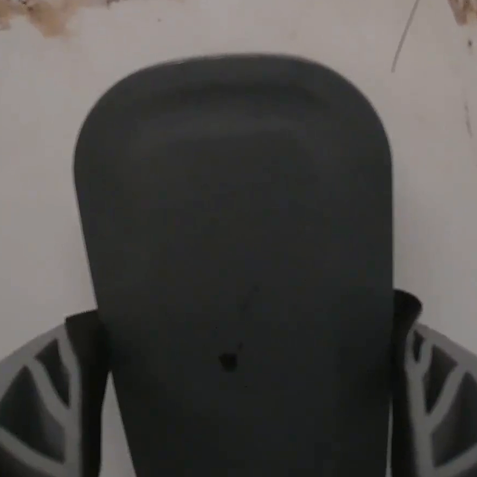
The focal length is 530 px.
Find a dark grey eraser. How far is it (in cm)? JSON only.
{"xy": [234, 253], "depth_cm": 9.4}
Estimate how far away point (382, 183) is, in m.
0.09
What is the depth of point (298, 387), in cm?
10.4
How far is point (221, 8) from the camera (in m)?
0.11
